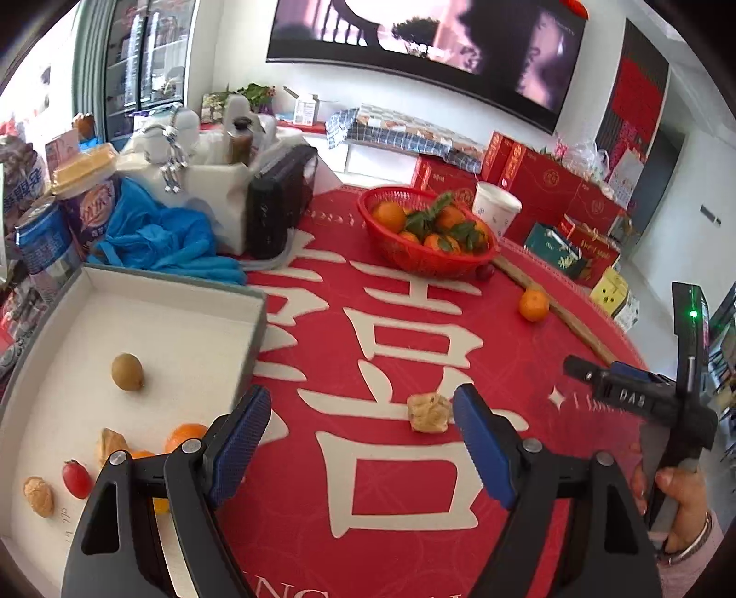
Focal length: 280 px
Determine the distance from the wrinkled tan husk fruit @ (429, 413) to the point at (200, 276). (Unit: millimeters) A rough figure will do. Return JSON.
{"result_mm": 206}
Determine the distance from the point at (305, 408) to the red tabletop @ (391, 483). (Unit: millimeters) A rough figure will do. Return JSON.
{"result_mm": 76}
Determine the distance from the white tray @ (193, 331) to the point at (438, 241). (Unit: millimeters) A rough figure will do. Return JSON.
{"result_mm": 236}
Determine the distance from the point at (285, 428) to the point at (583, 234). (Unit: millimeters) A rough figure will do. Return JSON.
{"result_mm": 1593}
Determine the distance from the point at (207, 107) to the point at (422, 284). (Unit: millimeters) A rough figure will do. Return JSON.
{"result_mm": 1966}
